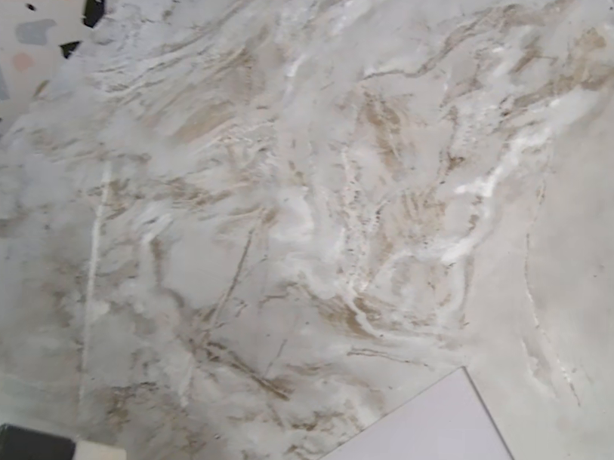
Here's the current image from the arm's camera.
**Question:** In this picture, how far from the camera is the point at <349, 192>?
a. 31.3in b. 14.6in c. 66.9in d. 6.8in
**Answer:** b

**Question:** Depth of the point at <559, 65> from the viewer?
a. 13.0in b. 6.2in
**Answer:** a

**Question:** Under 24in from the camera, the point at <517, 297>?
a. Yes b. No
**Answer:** a

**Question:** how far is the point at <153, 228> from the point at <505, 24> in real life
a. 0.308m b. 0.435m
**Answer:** a

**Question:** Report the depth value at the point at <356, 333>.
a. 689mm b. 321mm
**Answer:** b

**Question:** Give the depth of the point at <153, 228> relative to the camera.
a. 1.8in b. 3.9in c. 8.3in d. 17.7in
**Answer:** d

